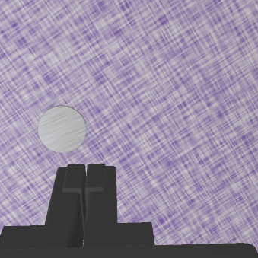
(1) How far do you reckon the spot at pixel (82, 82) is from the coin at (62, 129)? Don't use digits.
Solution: three centimetres
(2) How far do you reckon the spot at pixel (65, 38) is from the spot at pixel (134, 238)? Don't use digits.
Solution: twelve centimetres
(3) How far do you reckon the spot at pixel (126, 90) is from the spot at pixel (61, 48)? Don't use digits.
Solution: four centimetres
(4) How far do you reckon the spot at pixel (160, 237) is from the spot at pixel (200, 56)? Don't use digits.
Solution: eleven centimetres
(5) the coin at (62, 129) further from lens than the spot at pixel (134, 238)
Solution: yes
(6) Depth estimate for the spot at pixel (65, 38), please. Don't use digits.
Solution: nineteen centimetres
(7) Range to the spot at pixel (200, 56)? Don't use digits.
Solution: twenty centimetres
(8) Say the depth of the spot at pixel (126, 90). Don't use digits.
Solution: nineteen centimetres
